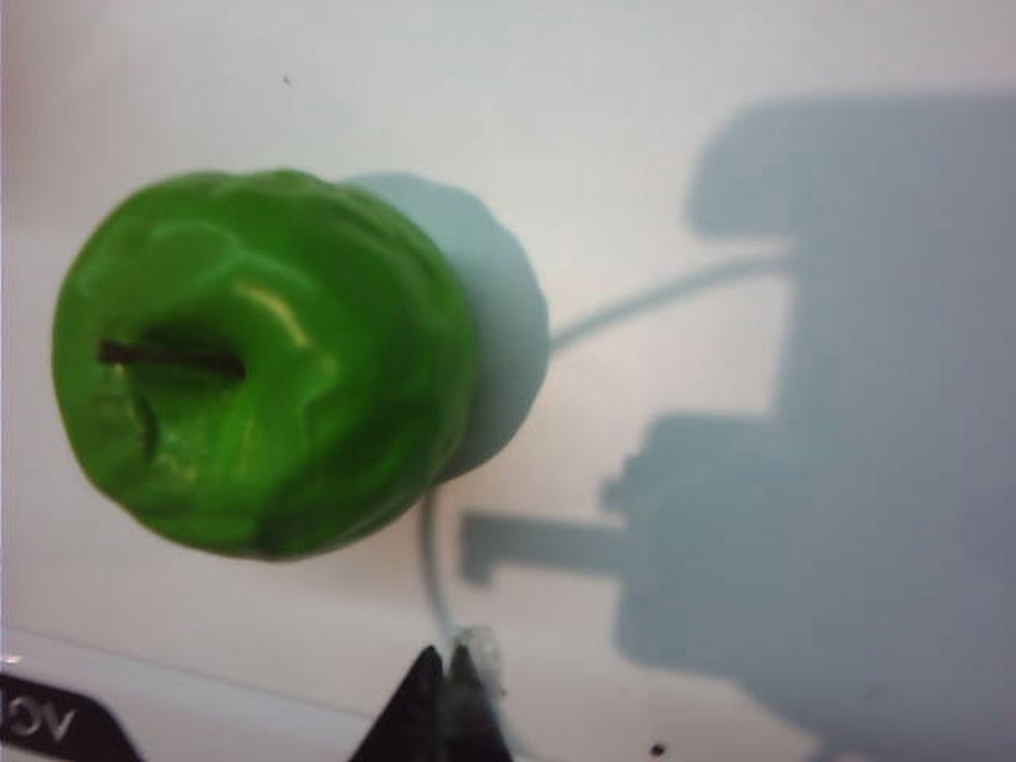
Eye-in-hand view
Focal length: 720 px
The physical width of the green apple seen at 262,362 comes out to 7.8 cm.
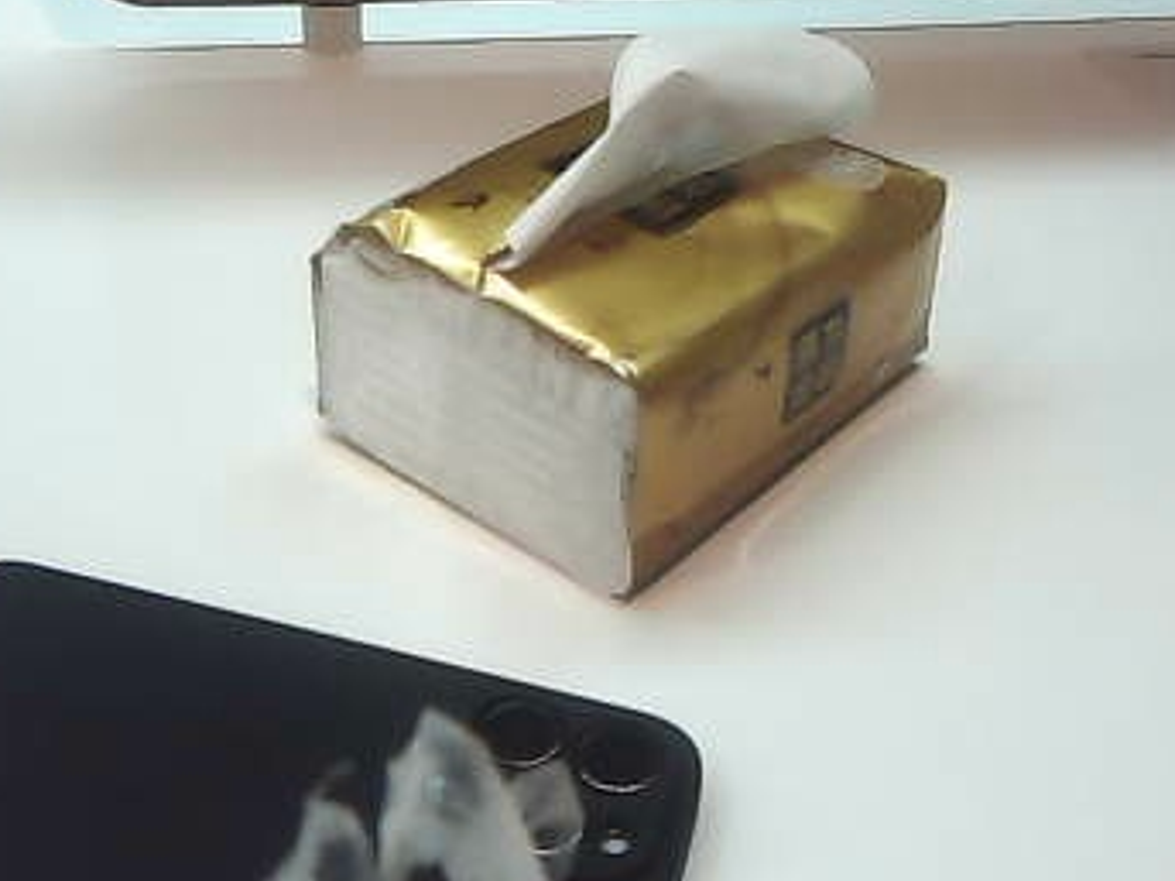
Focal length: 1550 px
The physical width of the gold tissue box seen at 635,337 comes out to 13.8 cm.
